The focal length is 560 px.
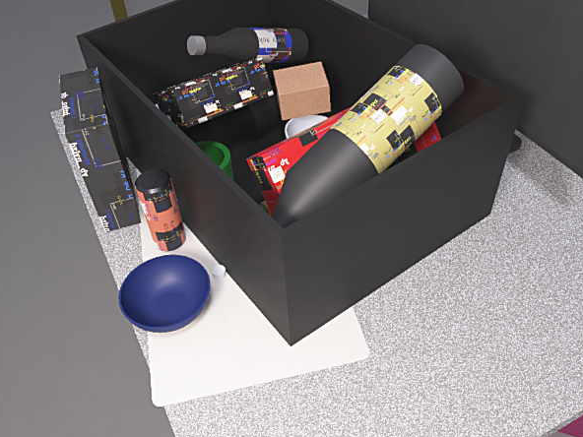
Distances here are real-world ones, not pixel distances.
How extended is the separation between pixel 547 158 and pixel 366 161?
48.0 centimetres

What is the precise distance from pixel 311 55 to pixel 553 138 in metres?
0.479

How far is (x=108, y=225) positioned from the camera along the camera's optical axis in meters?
0.921

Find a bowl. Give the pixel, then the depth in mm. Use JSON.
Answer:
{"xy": [164, 293], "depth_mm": 830}

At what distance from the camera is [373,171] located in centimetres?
70.2

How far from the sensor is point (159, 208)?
821 millimetres

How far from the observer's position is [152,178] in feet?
2.674

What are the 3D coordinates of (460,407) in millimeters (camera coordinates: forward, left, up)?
(696, -206, -232)

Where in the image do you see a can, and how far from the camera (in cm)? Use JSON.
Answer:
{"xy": [161, 209], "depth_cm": 82.3}

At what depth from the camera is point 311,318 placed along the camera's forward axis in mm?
753

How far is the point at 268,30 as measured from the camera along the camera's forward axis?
0.990 m

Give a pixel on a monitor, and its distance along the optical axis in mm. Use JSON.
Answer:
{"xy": [541, 50], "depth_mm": 812}

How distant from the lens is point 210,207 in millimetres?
770

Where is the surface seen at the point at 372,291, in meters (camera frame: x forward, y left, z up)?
(0.820, -0.117, -0.106)

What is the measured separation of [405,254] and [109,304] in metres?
1.307

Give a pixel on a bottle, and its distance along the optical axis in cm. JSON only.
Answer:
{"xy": [370, 133], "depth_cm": 68.8}

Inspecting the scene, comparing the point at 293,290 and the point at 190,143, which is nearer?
the point at 293,290

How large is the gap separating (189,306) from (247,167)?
1.027ft

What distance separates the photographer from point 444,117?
889 millimetres

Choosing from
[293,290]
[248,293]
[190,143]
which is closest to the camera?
[293,290]

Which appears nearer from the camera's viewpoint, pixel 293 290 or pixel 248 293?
pixel 293 290
